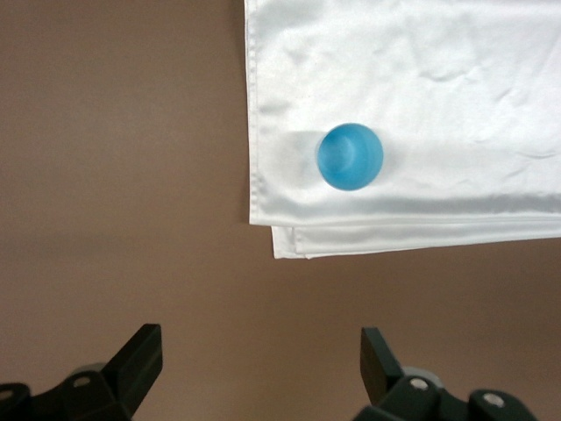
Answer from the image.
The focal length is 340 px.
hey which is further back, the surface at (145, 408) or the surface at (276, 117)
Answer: The surface at (145, 408) is farther.
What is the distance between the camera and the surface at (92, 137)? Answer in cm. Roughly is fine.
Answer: 44 cm, roughly.
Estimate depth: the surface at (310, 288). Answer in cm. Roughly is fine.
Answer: Depth: 50 cm.
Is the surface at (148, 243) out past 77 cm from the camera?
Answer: no
